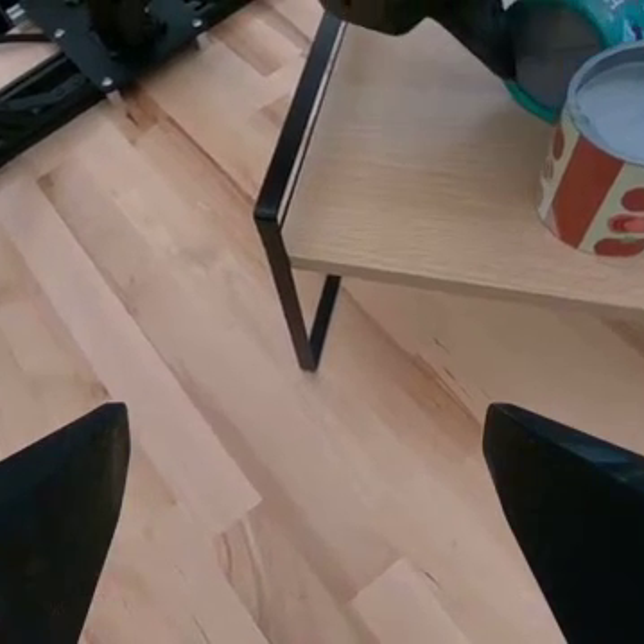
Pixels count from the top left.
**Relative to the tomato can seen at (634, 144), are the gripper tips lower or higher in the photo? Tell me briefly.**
The gripper tips are lower in the photo.

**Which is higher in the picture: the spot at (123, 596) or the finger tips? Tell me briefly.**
In the picture, the finger tips appear higher than the spot at (123, 596).

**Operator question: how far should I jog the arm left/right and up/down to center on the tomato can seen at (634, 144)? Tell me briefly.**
Move 12.8 centimeters to the right and 4.3 centimeters up.

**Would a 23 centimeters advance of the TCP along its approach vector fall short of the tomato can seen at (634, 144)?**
no

